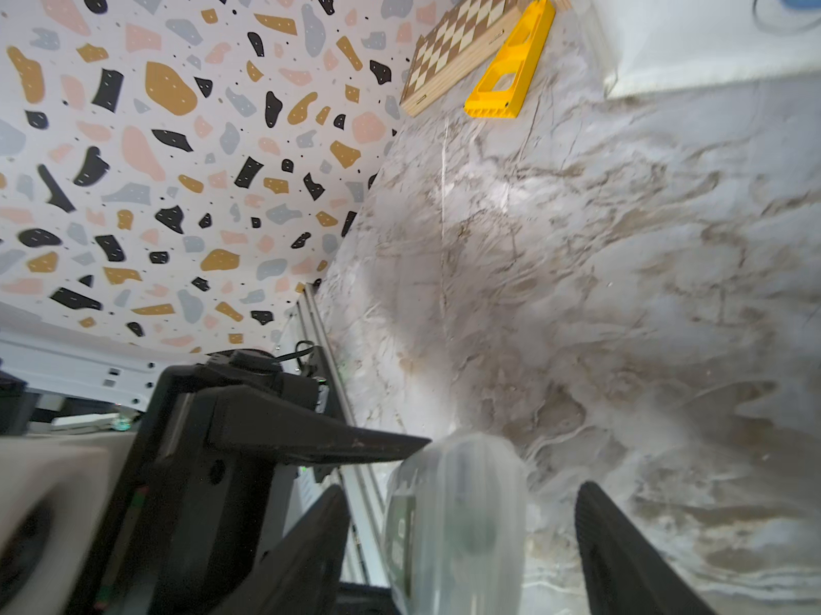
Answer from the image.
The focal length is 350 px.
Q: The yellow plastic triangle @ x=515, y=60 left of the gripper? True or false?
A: False
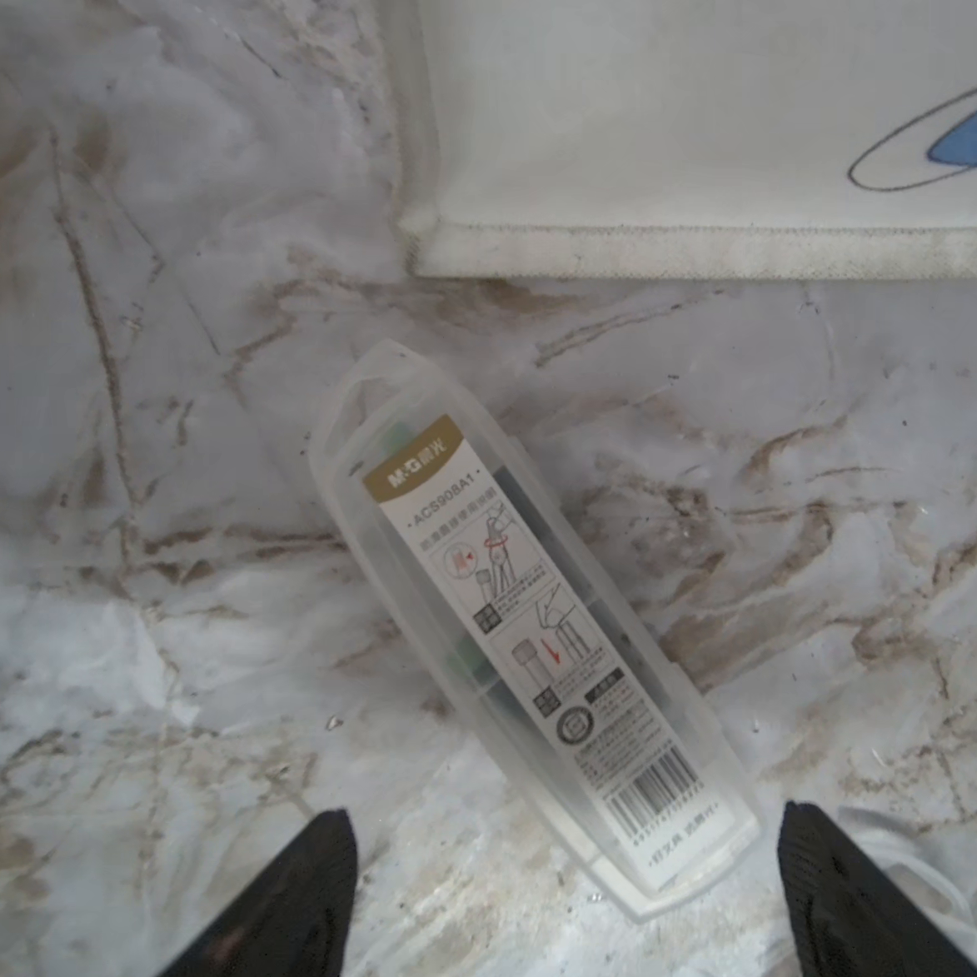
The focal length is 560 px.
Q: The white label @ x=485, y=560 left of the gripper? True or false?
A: True
